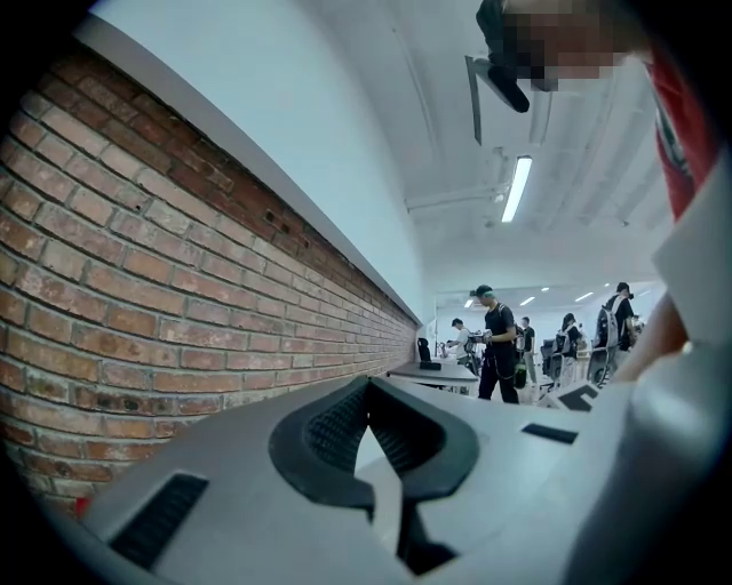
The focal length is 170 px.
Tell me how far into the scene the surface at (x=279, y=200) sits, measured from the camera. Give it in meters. 0.550 m
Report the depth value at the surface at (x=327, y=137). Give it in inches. 22.8 in
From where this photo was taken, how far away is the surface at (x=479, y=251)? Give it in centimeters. 311.6 cm
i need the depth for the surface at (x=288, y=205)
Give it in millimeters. 539 mm
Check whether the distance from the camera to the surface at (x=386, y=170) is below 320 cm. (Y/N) Y
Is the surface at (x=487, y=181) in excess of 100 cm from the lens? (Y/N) Y
